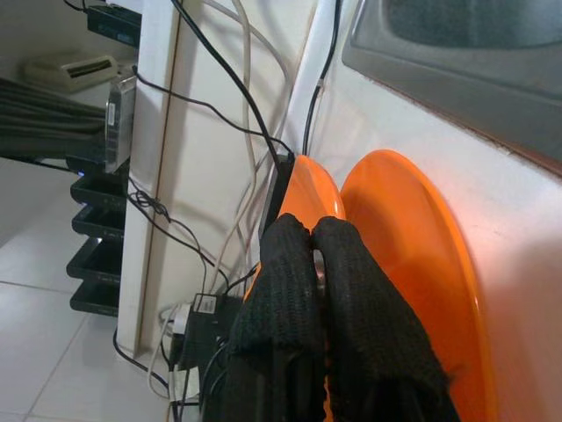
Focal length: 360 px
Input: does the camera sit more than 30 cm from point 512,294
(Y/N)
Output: N
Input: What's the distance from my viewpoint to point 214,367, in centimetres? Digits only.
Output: 55.5
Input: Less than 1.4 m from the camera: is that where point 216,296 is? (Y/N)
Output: Y
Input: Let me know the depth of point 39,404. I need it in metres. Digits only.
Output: 0.611
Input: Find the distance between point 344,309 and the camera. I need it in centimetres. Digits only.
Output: 6.5
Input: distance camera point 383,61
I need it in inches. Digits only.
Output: 11.2
